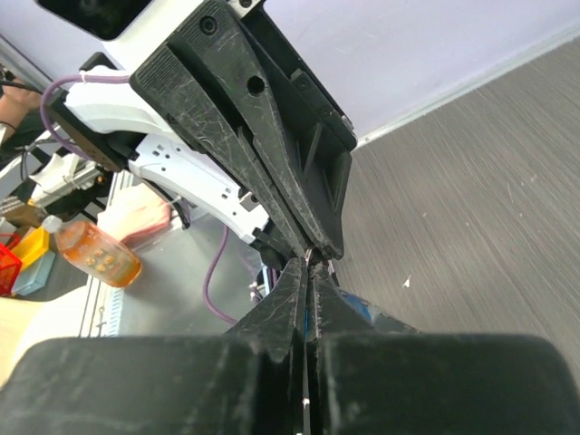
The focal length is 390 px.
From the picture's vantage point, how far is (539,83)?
25.70 inches

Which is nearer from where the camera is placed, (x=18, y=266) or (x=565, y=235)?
(x=565, y=235)

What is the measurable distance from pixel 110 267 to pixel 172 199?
194 millimetres

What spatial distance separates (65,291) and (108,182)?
53.16 inches

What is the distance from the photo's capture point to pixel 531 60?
693 mm

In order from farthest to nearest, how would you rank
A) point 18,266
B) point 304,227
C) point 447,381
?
point 18,266
point 304,227
point 447,381

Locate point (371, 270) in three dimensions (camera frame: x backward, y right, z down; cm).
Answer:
(-60.5, 12.8, 8.3)

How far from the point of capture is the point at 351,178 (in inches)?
29.23

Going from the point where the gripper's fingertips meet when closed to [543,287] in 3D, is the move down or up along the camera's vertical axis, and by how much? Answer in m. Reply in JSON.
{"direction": "down", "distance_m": 0.069}

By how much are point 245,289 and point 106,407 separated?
69.0cm

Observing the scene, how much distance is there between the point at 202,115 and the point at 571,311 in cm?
48.3

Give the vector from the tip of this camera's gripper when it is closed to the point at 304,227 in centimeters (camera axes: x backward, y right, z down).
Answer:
(-1.0, -0.1, -1.6)

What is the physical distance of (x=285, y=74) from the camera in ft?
0.633

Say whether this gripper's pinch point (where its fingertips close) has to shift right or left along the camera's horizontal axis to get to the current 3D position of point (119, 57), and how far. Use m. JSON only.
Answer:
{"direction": "left", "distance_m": 0.090}

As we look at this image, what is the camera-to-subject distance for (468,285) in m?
0.518

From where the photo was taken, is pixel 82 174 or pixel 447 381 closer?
pixel 447 381

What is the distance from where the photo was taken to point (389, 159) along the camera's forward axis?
0.723 m

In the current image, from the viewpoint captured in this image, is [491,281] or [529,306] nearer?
[529,306]

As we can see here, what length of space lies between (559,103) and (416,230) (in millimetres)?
319

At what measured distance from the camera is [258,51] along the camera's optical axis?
185 mm

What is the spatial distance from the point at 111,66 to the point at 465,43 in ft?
2.095

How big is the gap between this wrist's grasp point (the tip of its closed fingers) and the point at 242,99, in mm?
81

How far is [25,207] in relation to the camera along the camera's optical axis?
9.242 ft

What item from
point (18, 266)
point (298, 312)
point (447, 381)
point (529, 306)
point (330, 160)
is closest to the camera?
point (447, 381)

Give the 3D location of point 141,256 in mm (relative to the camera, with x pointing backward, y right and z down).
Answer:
(-914, -336, 88)

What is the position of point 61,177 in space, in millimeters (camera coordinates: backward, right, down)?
(-1325, -744, -131)

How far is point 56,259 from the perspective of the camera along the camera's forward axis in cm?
260.0
